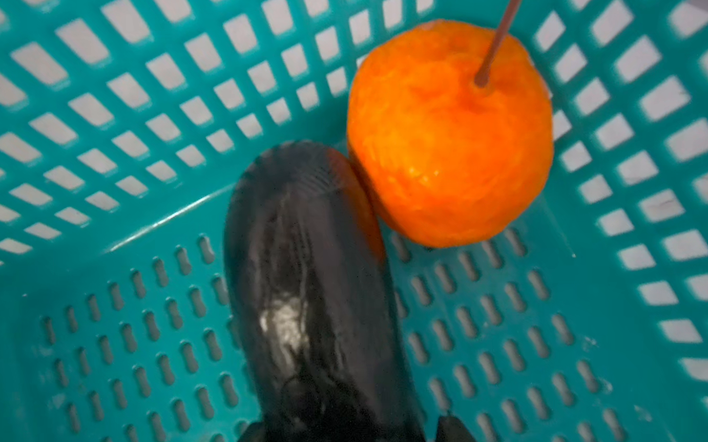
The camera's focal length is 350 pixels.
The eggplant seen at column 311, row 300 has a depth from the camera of 77 mm.
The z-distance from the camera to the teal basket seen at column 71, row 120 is 90 mm.
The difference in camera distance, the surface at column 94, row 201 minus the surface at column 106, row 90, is 23 mm.
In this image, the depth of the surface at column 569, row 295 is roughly 118 mm.
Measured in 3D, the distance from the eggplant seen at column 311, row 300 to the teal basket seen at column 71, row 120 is 76 mm.
